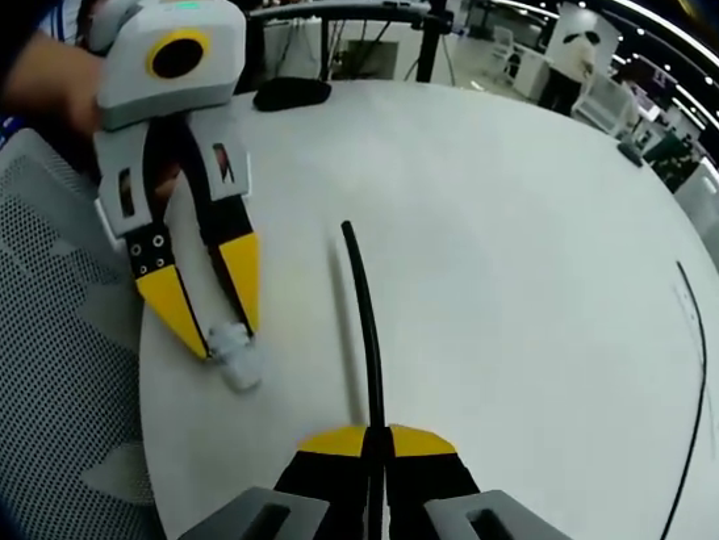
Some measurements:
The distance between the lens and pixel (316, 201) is twenty-one centimetres.
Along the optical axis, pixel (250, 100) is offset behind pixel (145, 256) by twenty-three centimetres.
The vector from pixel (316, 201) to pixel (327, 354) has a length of twelve centimetres.
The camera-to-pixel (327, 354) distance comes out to fourteen centimetres.
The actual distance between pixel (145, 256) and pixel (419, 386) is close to fifteen centimetres.
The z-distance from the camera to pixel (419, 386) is thirteen centimetres.
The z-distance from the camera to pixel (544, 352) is fifteen centimetres.
